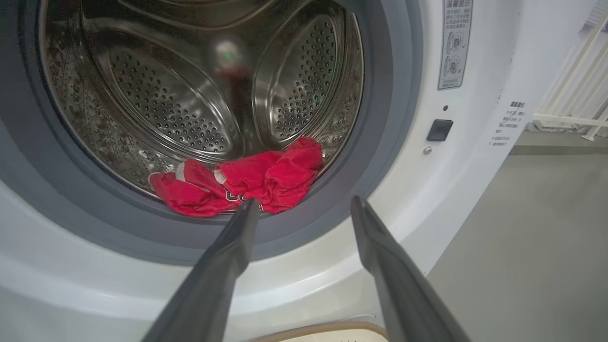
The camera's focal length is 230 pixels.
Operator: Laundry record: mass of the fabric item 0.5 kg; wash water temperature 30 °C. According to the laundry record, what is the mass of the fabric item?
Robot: 0.5 kg
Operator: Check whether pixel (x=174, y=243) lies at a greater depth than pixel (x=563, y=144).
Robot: nope
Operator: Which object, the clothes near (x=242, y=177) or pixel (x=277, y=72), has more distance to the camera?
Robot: pixel (x=277, y=72)
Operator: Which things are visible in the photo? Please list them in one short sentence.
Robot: The photo shows a washing machine with a metal drum, a red fabric item, two dark gripper fingers, a grey floor and a white railing-like structure.
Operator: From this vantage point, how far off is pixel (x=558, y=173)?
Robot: 132.7 cm
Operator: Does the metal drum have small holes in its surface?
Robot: Yes, the metal drum has many small holes in its surface.
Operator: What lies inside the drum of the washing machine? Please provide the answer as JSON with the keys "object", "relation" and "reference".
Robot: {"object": "red fabric item", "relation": "in", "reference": "washing machine drum"}
